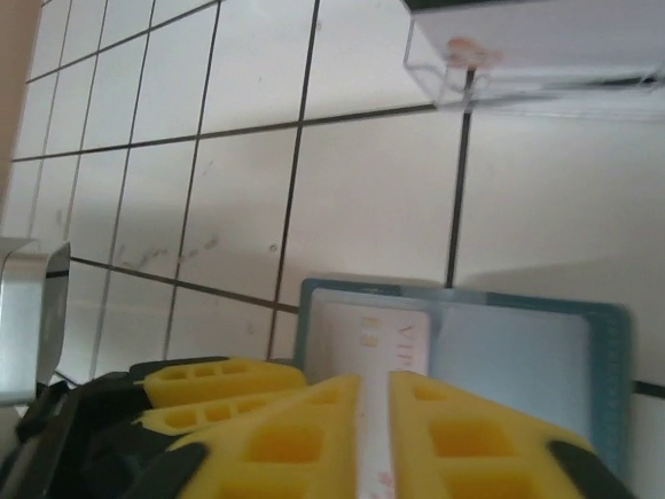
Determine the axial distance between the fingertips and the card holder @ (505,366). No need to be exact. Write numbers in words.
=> five centimetres
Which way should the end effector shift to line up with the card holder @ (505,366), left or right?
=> right
